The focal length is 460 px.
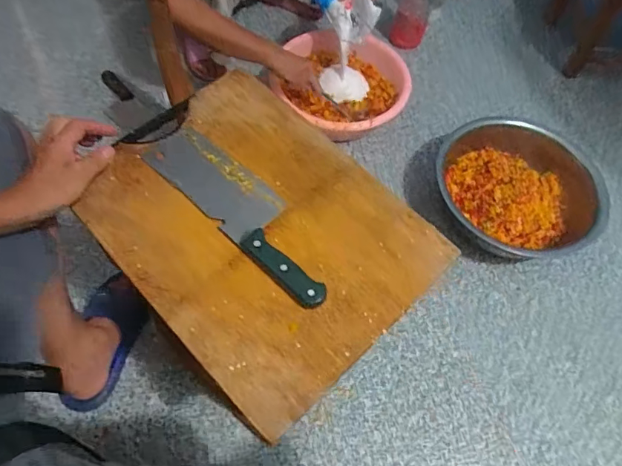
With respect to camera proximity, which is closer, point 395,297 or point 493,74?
point 395,297

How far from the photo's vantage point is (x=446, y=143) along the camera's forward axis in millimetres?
1044

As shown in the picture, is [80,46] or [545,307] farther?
[80,46]

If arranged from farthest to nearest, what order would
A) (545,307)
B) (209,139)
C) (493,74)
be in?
(493,74) → (545,307) → (209,139)

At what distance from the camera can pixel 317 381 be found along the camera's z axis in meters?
0.454

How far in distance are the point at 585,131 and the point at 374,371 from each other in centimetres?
91.0

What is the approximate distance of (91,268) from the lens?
2.863ft

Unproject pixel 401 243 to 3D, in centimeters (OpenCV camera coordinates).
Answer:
(10.5, 1.2, 53.1)

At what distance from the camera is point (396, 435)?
78.5cm

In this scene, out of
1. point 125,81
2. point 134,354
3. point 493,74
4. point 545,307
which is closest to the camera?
point 134,354

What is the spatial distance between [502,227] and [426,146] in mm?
274

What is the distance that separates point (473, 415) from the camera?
80.8 centimetres

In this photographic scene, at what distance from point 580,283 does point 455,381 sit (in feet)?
1.178

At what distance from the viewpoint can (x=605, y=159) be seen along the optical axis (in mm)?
1164

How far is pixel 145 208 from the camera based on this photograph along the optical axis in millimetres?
525

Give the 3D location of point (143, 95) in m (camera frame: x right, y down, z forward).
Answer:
(-0.382, -0.314, 1.050)

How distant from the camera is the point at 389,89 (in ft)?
3.693

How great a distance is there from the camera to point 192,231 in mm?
513

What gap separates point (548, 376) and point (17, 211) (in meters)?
0.877

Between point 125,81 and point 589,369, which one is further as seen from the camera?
point 125,81

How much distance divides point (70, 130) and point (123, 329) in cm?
42.7

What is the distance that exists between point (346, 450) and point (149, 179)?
0.541 meters

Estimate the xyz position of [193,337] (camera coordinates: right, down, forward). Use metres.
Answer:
(-0.120, 0.107, 0.468)
